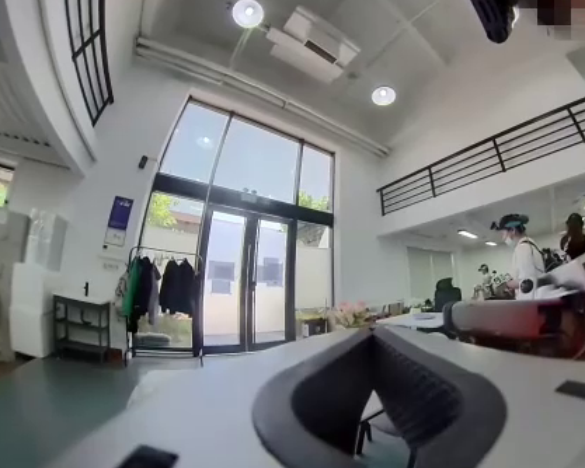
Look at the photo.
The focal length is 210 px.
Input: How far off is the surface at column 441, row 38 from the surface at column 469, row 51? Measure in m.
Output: 0.82
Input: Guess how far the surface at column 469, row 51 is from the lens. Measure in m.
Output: 2.73
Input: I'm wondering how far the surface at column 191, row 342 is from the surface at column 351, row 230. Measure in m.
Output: 3.74
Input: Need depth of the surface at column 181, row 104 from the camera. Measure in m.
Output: 3.48
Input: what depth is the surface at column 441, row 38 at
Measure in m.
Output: 2.78
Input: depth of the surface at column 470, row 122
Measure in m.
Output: 2.91
